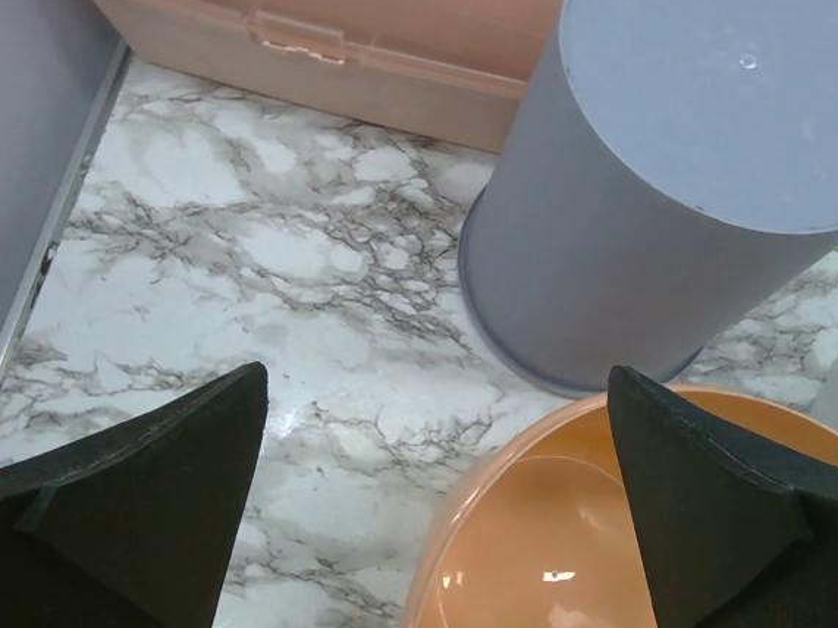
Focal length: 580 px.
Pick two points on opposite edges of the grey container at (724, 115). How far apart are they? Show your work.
Physical size ~ 18.3 cm
Edge pixels: (562, 12), (778, 288)
Size in pixels = sqrt((778 - 562)**2 + (288 - 12)**2) = 350 px
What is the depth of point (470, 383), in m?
0.492
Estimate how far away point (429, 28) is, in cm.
43.5
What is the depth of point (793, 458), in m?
0.086
